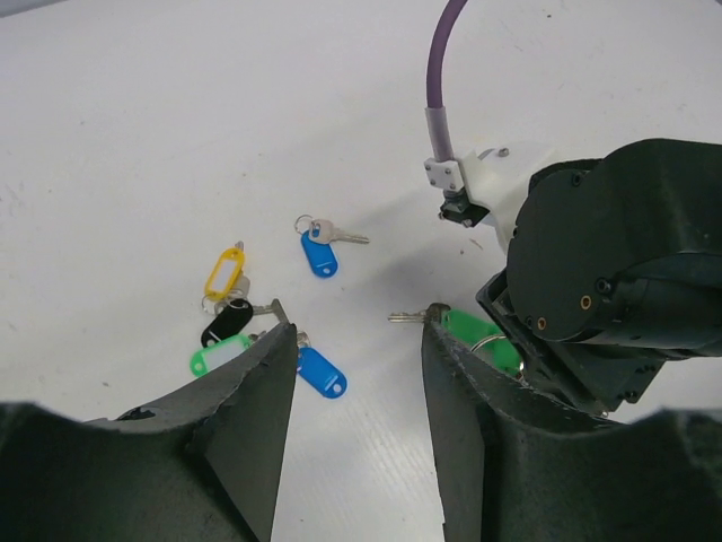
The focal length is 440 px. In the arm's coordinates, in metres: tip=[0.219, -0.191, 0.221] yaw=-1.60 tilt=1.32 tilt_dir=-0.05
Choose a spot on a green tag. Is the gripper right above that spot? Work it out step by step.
Green tag: pixel (465, 326)
Where the gripper would land: (339, 415)
Offset right in the picture ≈ 0.101 m
Offset up in the picture ≈ 0.071 m
Picture right, in the arm's axes = (cos(yaw), sin(yaw)) = (cos(-1.60), sin(-1.60)) = (-0.029, -1.000)
Picture up, in the arm's axes = (-sin(yaw), cos(yaw)) = (1.000, -0.029)
Move = offset right * picture right + offset up * picture up = 0.101 * (-0.029, -1.000) + 0.071 * (1.000, -0.029) = (0.068, -0.103) m
Goal = tip + move = (0.219, -0.191) + (0.068, -0.103) = (0.287, -0.294) m
Distance to move = sqrt(0.068^2 + (-0.103)^2) = 0.123 m
Lined up (within 0.02 m)? 0.123 >= 0.02, so no
